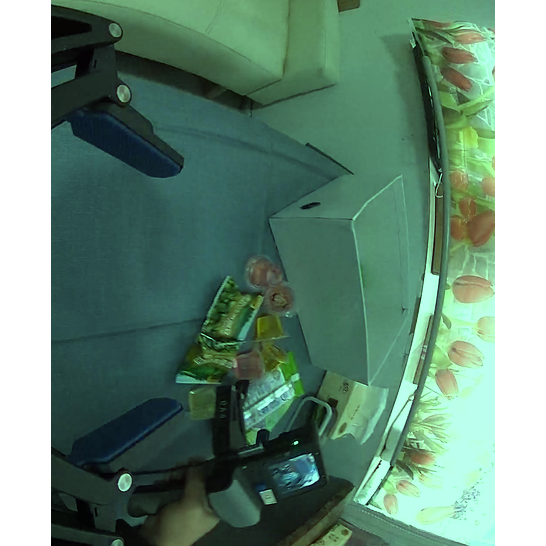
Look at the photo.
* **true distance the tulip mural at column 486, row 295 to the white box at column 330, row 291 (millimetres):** 388
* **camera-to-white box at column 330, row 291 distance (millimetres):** 340
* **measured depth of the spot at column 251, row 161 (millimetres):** 313
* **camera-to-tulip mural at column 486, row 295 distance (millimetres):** 429
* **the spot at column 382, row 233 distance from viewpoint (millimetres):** 461
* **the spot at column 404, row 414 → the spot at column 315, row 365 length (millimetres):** 451
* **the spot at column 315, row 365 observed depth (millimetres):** 468
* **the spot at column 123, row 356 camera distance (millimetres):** 226
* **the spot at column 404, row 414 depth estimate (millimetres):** 656
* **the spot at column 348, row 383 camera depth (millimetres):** 476
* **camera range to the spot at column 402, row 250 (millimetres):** 451
